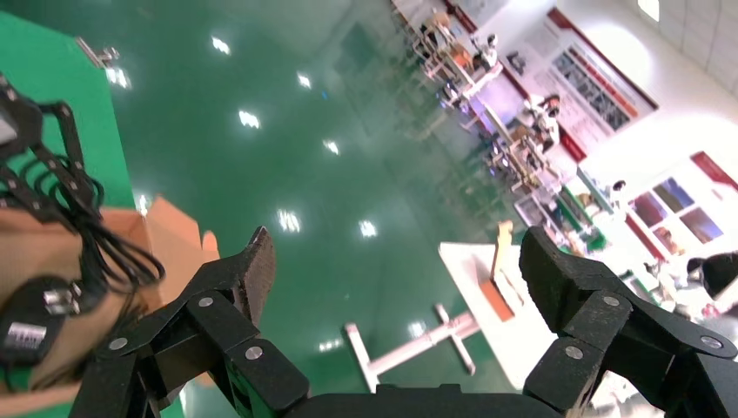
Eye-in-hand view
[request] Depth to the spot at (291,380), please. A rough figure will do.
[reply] approx. 7 centimetres
